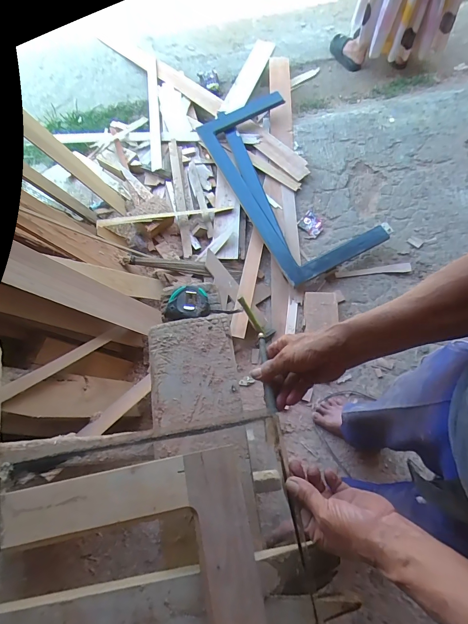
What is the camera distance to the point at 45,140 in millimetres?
961

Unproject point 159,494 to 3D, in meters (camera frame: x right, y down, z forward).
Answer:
(-0.095, 0.233, 0.427)

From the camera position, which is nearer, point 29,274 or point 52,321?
point 29,274

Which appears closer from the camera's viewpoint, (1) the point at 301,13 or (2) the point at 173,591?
(2) the point at 173,591

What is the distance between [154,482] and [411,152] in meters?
1.678

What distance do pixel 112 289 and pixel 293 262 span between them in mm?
672

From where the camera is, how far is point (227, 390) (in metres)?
0.515

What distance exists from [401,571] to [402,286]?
3.795 feet

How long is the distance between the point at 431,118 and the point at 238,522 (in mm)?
1848

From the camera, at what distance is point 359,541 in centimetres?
34.7

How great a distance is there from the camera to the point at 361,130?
152.2 centimetres

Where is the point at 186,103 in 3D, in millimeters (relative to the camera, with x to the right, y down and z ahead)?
(-228, -1001, 1596)

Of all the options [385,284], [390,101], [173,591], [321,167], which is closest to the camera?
[173,591]

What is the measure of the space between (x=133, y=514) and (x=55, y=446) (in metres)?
0.276

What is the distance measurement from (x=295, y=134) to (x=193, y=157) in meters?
0.490

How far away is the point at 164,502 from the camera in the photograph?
0.423m

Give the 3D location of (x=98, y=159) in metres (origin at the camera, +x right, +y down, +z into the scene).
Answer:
(-0.608, -0.685, 1.496)

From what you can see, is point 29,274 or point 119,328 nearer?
point 29,274

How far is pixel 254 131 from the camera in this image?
1.483 meters

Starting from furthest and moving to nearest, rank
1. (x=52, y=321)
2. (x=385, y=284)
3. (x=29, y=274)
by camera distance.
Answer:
1. (x=385, y=284)
2. (x=52, y=321)
3. (x=29, y=274)

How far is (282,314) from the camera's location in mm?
1272

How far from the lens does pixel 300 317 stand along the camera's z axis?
1.250m

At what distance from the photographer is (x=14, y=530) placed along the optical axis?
41.4 cm
